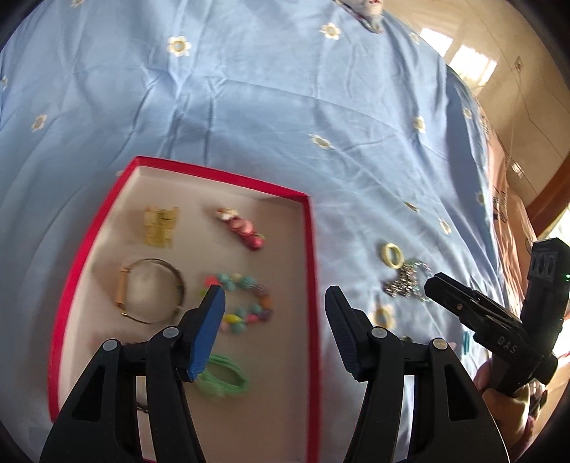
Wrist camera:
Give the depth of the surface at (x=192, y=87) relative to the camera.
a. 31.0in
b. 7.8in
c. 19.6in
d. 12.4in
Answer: d
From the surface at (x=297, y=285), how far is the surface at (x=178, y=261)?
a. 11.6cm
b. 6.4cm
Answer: a
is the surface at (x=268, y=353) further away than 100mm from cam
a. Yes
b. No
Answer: a
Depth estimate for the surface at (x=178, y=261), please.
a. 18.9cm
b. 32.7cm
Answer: a
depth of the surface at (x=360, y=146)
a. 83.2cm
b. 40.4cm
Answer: b
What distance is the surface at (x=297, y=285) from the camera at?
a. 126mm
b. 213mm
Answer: b
